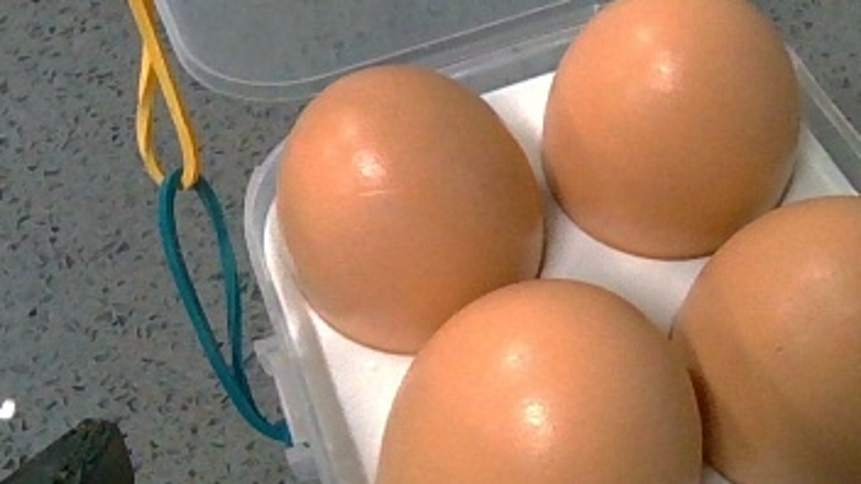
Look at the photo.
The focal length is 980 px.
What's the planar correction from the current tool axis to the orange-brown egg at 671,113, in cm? 2.7 centimeters right and 1.3 centimeters up
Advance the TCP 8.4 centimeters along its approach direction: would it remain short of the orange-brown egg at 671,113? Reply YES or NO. NO
